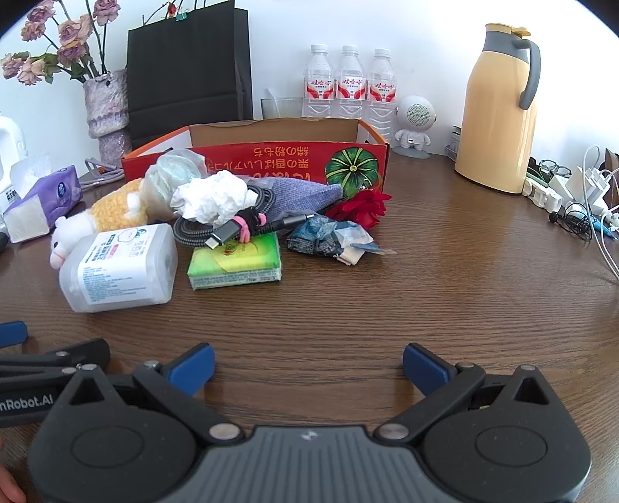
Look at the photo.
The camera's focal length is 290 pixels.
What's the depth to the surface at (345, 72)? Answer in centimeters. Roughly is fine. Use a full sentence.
Seen from the camera, the surface at (345, 72) lies at a depth of 45 centimeters.
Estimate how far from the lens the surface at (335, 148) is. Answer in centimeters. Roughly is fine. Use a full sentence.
In camera coordinates, the surface at (335, 148) has a depth of 28 centimeters.
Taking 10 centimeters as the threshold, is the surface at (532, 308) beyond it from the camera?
yes
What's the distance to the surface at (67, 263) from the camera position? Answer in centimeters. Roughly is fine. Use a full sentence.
In this image, the depth of the surface at (67, 263) is roughly 15 centimeters.
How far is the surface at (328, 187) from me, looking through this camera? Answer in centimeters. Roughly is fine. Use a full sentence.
The camera sees the surface at (328, 187) at a depth of 23 centimeters.
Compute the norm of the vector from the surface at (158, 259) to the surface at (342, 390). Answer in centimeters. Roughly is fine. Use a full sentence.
Going straight from the surface at (158, 259) to the surface at (342, 390) covers 14 centimeters.
